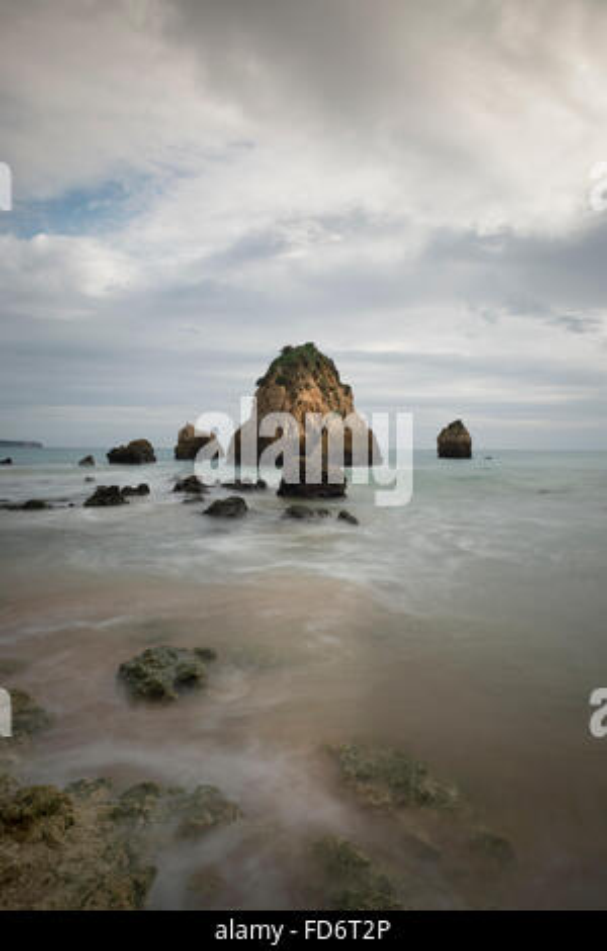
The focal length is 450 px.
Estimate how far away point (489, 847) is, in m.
2.295
